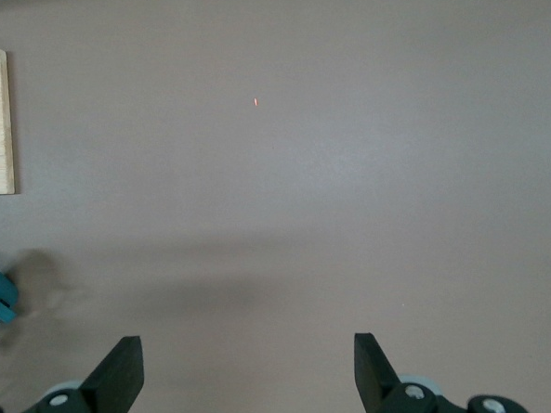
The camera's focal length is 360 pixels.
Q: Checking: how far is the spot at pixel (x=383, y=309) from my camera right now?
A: It's 59.8 centimetres away.
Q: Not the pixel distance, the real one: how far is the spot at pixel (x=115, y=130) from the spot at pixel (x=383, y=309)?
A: About 54.0 centimetres, straight-line.
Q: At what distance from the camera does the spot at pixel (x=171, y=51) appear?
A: Close to 59.4 centimetres.
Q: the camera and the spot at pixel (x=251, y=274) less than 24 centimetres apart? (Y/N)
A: N
